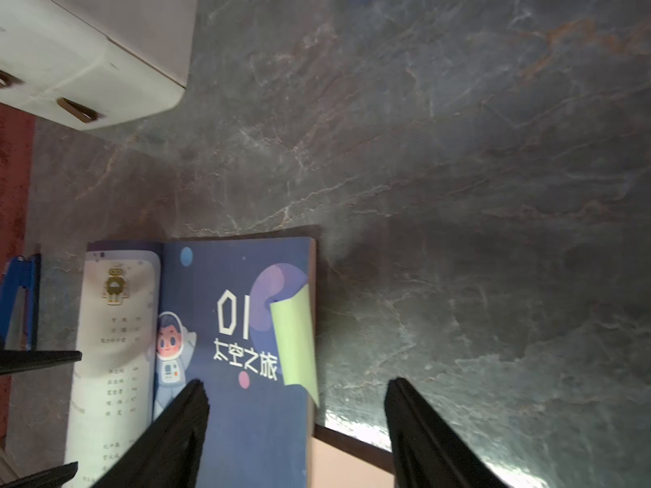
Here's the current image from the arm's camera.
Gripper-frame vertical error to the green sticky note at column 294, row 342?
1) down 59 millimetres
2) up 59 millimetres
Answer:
1)
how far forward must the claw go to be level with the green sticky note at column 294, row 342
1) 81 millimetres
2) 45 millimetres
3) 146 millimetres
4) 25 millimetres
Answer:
1)
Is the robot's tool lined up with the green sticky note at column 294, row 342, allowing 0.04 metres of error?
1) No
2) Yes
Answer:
1)
